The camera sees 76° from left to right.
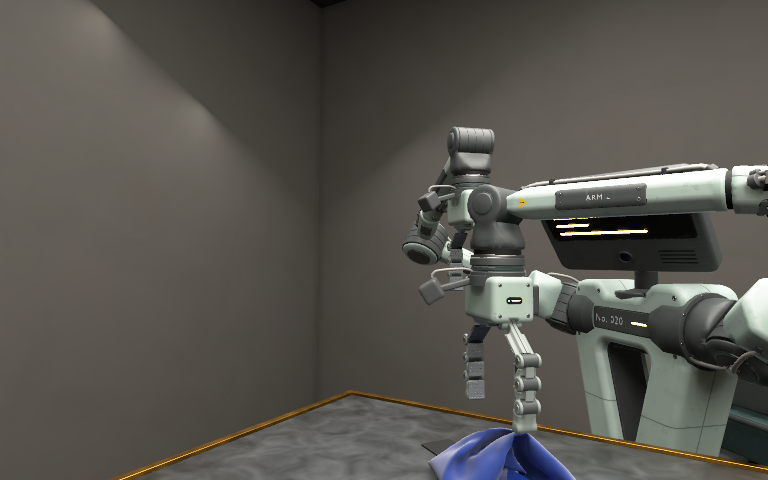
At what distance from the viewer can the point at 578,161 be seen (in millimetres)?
2380

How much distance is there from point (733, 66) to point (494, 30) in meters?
1.110

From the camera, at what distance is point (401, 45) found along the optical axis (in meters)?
2.939

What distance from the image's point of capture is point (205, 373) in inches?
97.12

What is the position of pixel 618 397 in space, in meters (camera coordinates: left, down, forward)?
(-0.428, 0.287, 0.901)

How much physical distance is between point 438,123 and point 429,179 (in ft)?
1.043

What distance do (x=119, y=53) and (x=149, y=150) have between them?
41.8 cm

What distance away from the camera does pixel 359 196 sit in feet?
10.042

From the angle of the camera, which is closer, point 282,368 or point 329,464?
point 329,464

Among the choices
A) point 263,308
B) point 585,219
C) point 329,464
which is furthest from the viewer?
point 263,308

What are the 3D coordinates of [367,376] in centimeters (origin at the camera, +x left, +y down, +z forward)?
(9.9, 82.3, 298.0)

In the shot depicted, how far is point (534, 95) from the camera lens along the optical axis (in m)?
2.505

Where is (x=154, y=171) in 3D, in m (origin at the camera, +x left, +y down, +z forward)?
(1.044, -0.312, 2.249)

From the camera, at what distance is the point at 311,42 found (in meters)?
3.188

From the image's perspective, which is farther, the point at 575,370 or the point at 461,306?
the point at 461,306

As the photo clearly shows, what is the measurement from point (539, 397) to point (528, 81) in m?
1.588

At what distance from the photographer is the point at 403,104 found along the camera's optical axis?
9.567 feet

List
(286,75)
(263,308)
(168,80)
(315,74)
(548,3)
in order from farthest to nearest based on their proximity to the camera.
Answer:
(315,74) > (286,75) > (263,308) > (548,3) > (168,80)

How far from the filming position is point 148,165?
7.297 ft

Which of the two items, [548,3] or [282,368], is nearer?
[548,3]

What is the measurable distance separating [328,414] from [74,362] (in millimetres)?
1595

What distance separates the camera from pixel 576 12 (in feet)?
7.908

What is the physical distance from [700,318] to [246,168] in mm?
2393
